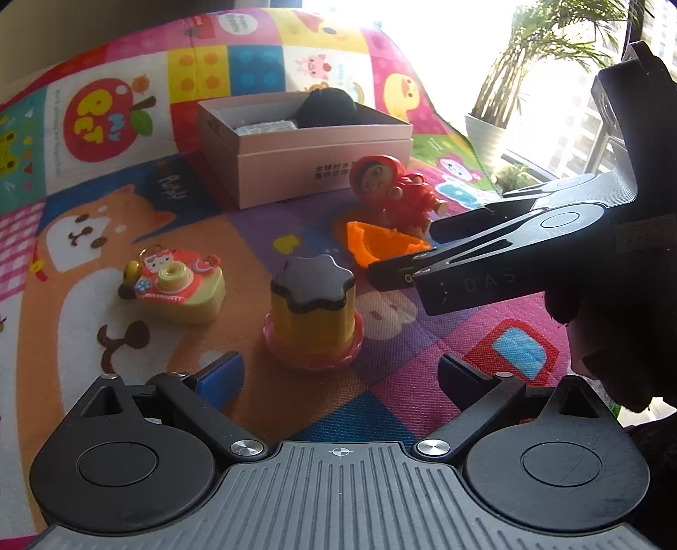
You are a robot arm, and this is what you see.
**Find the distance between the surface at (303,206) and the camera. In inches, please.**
About 11.2 inches.

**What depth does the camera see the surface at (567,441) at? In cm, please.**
Estimated at 5.1 centimetres.

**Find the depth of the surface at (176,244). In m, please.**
Roughly 0.224 metres from the viewpoint.

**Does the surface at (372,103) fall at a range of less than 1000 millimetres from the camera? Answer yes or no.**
yes

